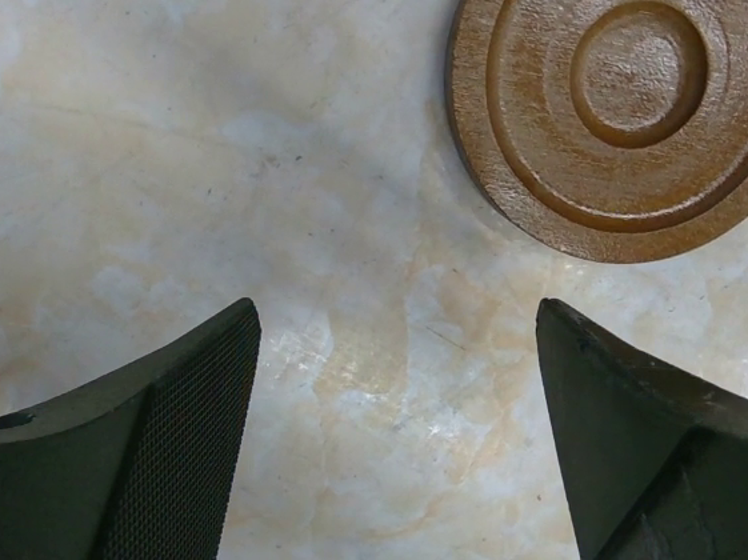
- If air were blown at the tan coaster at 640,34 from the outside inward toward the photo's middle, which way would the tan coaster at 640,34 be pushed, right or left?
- Left
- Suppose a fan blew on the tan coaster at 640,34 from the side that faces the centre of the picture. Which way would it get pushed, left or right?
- Right
